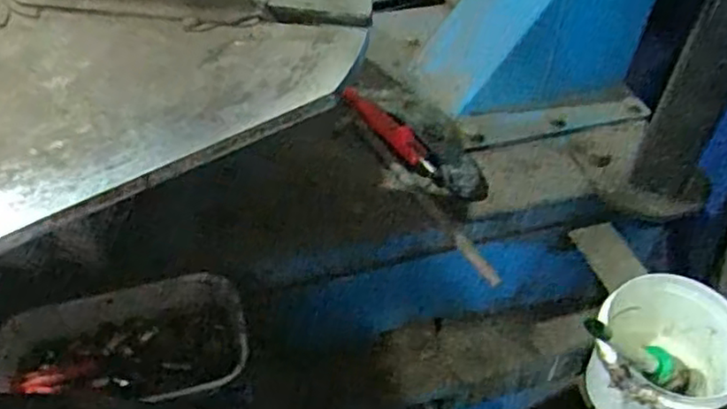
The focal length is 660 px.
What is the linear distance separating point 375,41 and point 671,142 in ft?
1.227

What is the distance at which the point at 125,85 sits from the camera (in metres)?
0.458

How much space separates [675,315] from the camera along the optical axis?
63.8cm

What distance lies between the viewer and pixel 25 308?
1.760 ft

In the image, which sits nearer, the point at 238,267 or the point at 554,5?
the point at 238,267

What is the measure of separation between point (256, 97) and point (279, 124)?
1.00 inches

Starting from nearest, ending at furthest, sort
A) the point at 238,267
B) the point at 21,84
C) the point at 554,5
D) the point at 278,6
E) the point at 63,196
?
the point at 63,196 → the point at 21,84 → the point at 278,6 → the point at 238,267 → the point at 554,5

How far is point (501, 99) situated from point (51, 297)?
493 millimetres

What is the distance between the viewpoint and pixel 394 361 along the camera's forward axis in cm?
72.2

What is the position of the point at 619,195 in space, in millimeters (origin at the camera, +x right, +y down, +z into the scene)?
(251, -9, 648)

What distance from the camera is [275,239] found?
62.4 cm

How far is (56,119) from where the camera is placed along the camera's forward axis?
0.433 meters

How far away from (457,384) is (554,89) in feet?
1.122

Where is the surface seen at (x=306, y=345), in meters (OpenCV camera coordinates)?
(-0.060, 0.149, 0.697)

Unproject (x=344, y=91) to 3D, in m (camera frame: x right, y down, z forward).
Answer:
(-0.021, -0.127, 0.743)

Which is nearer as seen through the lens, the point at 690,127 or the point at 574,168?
the point at 690,127

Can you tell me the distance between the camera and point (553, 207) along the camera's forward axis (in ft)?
2.172

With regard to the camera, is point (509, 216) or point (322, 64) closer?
point (322, 64)

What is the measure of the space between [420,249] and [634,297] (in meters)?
0.217

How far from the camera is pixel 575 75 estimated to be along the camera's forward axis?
28.58 inches

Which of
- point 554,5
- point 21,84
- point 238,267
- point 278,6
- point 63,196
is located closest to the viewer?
point 63,196

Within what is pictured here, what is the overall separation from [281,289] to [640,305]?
353 mm

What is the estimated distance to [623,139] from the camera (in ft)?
2.307
